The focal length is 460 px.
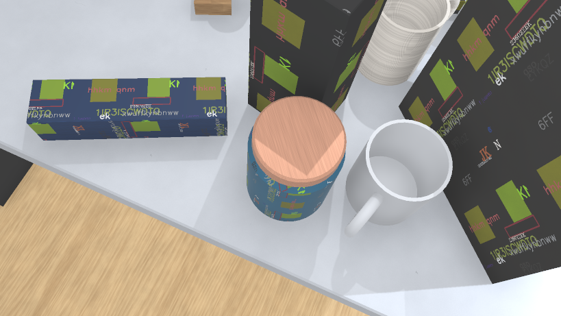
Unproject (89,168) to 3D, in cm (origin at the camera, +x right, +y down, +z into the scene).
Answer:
(-18.1, 1.0, 44.0)

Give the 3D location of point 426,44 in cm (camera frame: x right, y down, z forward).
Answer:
(13.9, -10.7, 44.2)

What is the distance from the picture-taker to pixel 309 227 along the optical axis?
17.15 inches

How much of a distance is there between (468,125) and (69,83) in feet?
1.17

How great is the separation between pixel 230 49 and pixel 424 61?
8.45 inches

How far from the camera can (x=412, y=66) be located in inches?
18.61

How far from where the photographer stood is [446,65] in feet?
1.28

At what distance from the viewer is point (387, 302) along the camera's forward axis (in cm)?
41.5

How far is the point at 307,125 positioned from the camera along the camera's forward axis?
1.157 feet

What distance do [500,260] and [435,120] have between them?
0.14 meters

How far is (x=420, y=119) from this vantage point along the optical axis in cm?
45.6

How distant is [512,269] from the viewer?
0.39m

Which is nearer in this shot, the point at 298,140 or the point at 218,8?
the point at 298,140

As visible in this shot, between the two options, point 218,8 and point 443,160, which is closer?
point 443,160

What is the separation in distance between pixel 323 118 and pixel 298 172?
0.05 m

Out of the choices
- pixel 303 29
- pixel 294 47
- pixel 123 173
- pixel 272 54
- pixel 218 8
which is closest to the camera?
pixel 303 29

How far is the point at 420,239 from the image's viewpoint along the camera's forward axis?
0.44m
